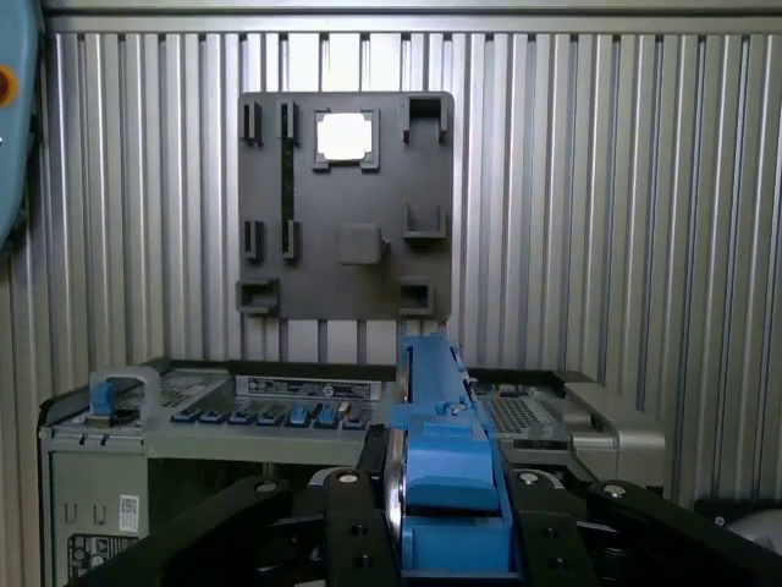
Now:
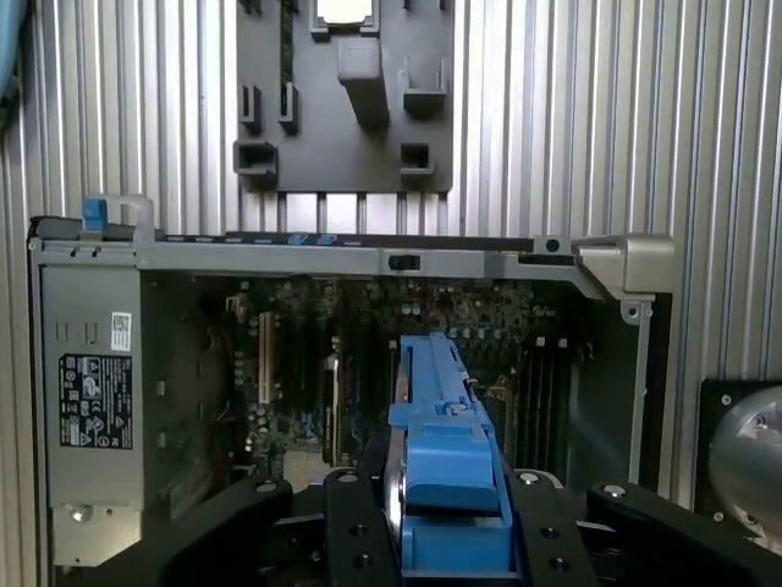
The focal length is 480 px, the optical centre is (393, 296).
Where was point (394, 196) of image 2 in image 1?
[393, 322]
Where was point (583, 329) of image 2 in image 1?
hidden
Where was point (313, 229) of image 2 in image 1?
[314, 354]
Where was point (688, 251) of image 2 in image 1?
[683, 376]
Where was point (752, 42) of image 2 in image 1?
[744, 175]
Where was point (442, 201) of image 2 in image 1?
[441, 326]
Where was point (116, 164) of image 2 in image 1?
[120, 289]
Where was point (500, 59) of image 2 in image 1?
[498, 189]
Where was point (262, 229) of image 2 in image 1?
[264, 354]
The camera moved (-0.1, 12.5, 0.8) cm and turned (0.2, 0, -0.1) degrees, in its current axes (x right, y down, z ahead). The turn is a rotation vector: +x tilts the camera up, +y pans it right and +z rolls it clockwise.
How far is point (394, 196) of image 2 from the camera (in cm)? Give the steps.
In image 1: (393, 322)
Lens distortion: small
Corrected for the turn = (393, 322) rotated by (-0.2, 0, 0.1) degrees = (393, 324)
Shift in y = 324 − 196 = 128 px
Pixels from centre = 324 − 296 = 28 px
Depth = (focal length × move down − pixels from centre × move ahead) / shift = (480 × 12.5 − 28 × 0.8) / 128 = (6000 − 22.4) / 128 = 5977.6 / 128 = 46.7 cm
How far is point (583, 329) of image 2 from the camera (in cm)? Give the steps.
In image 1: hidden, so can't triangulate
Depth by eye ≈ 42.5 cm
